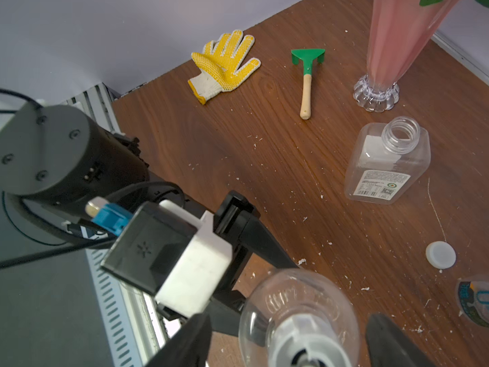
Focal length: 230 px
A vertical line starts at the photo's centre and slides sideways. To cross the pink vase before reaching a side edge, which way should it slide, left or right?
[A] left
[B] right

[B]

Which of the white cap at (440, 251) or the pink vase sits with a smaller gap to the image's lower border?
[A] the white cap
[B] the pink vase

[A]

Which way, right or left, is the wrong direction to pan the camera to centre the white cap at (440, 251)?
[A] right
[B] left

[B]

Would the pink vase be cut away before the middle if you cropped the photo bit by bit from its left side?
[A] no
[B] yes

[A]

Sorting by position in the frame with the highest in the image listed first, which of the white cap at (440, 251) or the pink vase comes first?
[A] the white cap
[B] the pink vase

[B]

